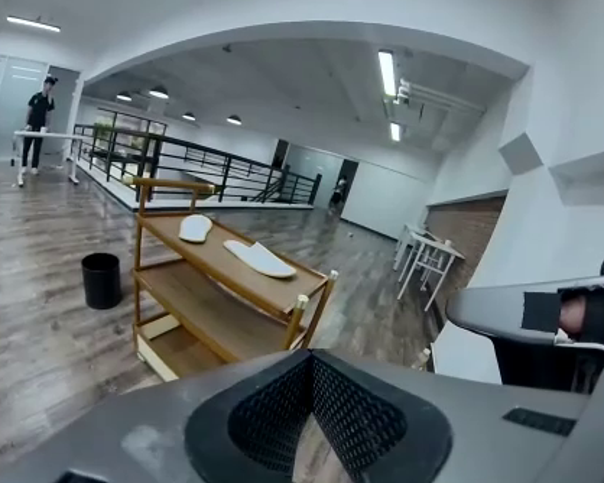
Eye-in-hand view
Prompt: Which object lies further away from the lens, point (x=337, y=245) or point (x=409, y=52)?
Response: point (x=337, y=245)

Prompt: Answer this for the image: point (x=317, y=342) closer to the camera than point (x=350, y=263)? (Y/N)
Response: Y

Prompt: From the camera, how far is point (x=140, y=385) in meters? Just the number.
Response: 0.70

Prompt: Point (x=341, y=39) is less than 1 metre from camera, true? (Y/N)
Response: N

